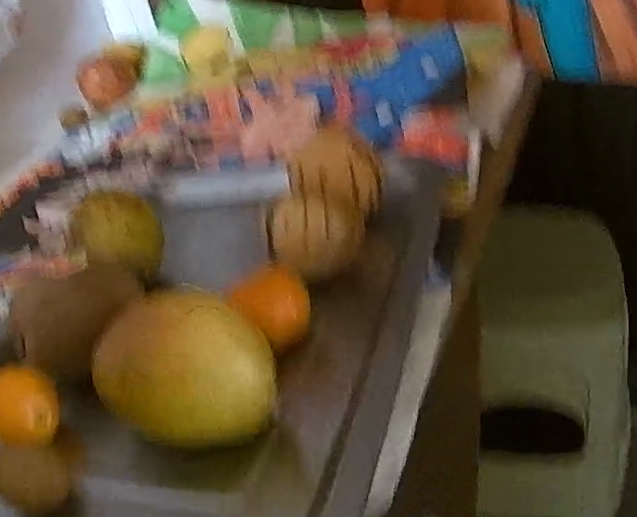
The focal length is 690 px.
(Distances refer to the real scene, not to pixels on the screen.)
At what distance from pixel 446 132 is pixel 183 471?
0.290 metres

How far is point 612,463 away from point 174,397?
748 mm

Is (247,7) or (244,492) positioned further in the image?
(247,7)

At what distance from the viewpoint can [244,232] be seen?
397mm

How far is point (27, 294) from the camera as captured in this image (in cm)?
28.1

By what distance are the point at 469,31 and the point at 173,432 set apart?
60.8 centimetres

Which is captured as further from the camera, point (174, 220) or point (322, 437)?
point (174, 220)

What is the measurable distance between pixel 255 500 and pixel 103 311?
0.111 metres

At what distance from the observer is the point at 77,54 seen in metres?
0.764

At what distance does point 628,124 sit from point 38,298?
0.812 meters

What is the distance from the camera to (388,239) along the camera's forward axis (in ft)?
1.160

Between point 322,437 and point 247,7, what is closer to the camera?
point 322,437

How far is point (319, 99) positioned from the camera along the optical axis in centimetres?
51.5

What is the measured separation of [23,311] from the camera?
0.914 feet

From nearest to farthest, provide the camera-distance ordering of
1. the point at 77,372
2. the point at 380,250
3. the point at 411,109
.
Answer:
1. the point at 77,372
2. the point at 380,250
3. the point at 411,109

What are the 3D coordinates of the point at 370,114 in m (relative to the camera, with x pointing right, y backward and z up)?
(0.038, -0.483, 0.100)

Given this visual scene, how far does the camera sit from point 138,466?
241 mm

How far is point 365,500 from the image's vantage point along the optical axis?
0.195 metres

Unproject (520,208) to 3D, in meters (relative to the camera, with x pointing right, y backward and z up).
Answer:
(0.274, -0.922, 0.073)

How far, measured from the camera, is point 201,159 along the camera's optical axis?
523mm

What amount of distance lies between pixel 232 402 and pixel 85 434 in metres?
0.071

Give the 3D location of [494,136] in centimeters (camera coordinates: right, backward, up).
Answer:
(12.4, -47.4, 8.6)

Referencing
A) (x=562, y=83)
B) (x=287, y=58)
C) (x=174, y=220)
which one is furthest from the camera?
(x=562, y=83)
